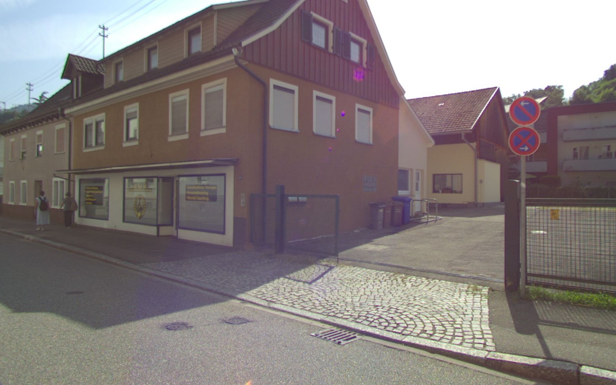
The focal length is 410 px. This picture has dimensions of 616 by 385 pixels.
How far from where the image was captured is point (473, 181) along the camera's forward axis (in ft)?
84.6

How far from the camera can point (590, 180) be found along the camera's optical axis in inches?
1621

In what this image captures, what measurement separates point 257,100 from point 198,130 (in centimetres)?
241

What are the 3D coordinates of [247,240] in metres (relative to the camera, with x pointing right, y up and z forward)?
(-1.64, -1.26, 11.03)

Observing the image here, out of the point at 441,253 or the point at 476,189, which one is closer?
the point at 441,253

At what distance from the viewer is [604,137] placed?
38.8 meters

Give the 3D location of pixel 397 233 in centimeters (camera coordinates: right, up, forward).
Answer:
(308, -138, 1406)

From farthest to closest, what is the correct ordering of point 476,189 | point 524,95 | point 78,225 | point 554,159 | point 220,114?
1. point 554,159
2. point 476,189
3. point 78,225
4. point 220,114
5. point 524,95

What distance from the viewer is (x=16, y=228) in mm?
19789

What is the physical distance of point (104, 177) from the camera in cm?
1690

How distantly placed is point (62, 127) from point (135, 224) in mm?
9013

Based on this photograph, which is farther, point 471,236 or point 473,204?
point 473,204

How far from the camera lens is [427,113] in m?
28.5

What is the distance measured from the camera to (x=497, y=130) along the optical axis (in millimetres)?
29033

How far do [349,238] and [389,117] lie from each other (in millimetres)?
6225

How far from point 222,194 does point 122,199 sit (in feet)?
20.4

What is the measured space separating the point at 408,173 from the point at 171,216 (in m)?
10.7

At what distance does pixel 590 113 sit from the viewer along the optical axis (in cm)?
4034

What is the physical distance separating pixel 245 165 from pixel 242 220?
1468mm

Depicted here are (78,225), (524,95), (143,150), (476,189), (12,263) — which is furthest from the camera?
(476,189)

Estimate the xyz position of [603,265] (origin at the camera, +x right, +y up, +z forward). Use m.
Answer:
(5.83, -1.39, 8.01)

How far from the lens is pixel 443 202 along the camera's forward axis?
27.0m

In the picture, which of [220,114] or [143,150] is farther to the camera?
[143,150]
